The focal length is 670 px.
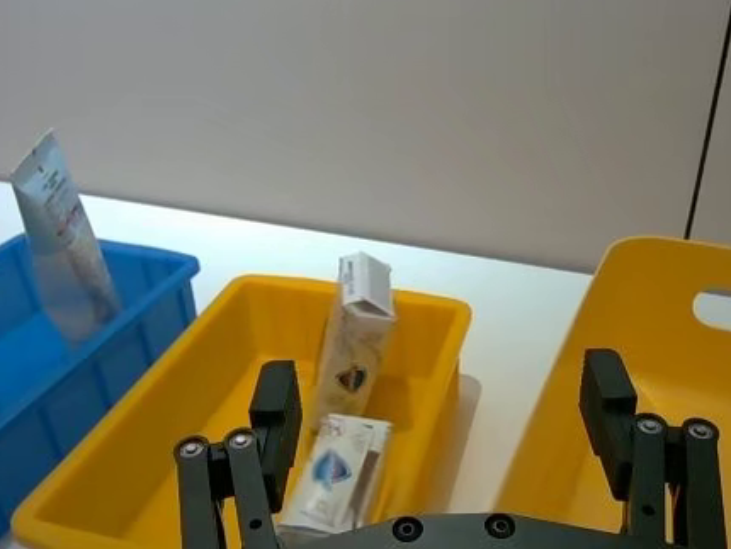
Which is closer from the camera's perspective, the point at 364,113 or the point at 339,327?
the point at 339,327

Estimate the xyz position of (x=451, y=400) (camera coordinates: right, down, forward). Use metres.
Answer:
(0.059, 0.086, 0.452)

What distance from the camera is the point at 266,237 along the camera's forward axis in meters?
0.697

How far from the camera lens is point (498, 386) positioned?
0.498 m

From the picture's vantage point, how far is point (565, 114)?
552mm

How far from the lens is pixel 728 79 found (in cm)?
49.1

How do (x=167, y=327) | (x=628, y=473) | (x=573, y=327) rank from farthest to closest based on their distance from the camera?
(x=167, y=327) > (x=573, y=327) > (x=628, y=473)

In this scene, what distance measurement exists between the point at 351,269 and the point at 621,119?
0.885 ft

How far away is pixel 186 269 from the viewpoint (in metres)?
0.509

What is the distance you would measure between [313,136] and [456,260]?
7.27 inches

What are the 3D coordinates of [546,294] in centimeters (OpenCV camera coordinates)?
(16.3, 1.8, 59.2)

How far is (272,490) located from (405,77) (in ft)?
1.633

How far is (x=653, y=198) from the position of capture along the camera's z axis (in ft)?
1.828

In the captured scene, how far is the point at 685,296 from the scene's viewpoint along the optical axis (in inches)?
17.13

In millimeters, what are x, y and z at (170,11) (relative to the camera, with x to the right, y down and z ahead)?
(-184, -250, 646)

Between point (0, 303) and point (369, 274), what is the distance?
0.313 metres

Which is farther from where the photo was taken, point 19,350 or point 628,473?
point 19,350

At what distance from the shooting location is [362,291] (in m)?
0.415

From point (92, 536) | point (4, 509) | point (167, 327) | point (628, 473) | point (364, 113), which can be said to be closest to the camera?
point (628, 473)

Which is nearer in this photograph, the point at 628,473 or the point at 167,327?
the point at 628,473

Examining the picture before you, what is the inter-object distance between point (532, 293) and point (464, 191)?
0.381 ft

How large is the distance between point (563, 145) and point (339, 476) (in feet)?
1.267

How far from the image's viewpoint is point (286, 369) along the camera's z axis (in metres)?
0.175
